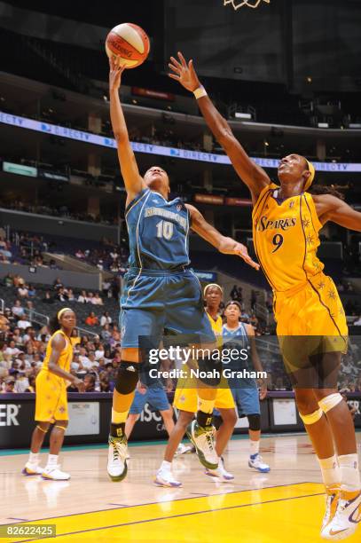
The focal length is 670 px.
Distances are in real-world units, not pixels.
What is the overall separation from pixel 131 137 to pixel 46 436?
25.3 meters

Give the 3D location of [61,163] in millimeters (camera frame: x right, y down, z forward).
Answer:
(-6692, -6068, 37531)

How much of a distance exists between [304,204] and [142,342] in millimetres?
1597

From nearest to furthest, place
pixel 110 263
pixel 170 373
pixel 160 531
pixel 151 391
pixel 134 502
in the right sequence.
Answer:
pixel 160 531 < pixel 134 502 < pixel 151 391 < pixel 170 373 < pixel 110 263

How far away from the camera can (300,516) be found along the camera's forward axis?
580 cm

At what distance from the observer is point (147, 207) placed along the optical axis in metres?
5.40

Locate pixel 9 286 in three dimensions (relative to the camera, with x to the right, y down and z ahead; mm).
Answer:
(-6132, 524, 23875)

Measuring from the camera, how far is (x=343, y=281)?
3647 centimetres

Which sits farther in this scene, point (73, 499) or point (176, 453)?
point (176, 453)

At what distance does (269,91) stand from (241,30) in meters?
12.0

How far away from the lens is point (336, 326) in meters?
4.73

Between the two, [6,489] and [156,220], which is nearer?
[156,220]

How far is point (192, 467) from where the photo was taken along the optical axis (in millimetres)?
10445

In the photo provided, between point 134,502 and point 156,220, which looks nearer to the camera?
point 156,220

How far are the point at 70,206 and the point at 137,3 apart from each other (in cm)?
1192

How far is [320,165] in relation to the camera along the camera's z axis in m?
38.6

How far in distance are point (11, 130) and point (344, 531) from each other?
30.7m

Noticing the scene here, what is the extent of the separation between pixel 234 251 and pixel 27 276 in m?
22.5

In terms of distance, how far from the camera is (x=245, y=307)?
106 feet

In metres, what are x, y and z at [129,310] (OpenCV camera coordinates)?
(-0.39, 0.31, 5.18)

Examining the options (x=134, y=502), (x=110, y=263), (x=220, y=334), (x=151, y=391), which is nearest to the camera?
(x=134, y=502)

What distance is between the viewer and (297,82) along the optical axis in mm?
31516

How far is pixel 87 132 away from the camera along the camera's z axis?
33.8m
